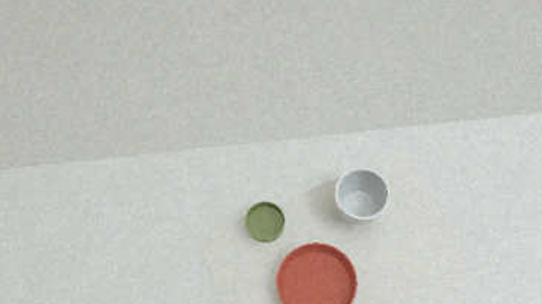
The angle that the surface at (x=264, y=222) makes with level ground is 0°.
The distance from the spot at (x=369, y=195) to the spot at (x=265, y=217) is 15.7 centimetres.
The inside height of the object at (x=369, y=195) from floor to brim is 5.8 centimetres.
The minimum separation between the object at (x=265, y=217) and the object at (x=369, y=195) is 7.6 centimetres.
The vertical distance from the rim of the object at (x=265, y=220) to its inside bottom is 1.9 centimetres.
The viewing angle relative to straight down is 23°.
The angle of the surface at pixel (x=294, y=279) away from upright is 90°.
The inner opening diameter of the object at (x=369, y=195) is 6.9 centimetres.
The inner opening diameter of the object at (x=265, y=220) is 5.5 centimetres.
